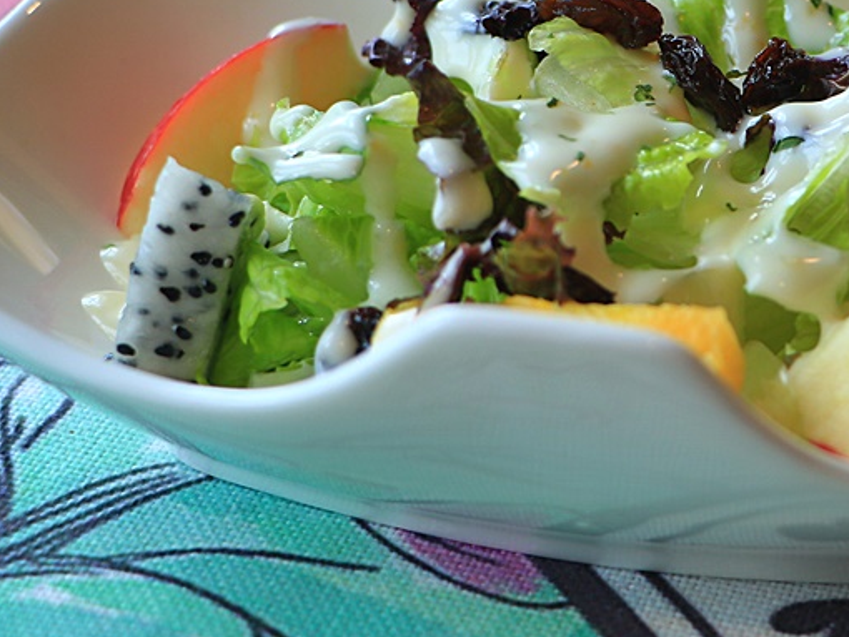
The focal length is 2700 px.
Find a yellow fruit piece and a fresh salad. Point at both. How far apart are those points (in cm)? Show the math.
Yellow fruit piece: at (666, 323), depth ≈ 42.2 cm
Fresh salad: at (691, 203), depth ≈ 46.4 cm
Offset in the image plane ≈ 1.8 cm
Depth offset = 46.4 - 42.2 = 4.2 cm
Total distance = √(offset in the image plane² + depth offset²) = √(1.8² + 4.2²) = 4.6 cm
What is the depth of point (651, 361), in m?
0.394
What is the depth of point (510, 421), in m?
0.409
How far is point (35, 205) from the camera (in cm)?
48.6
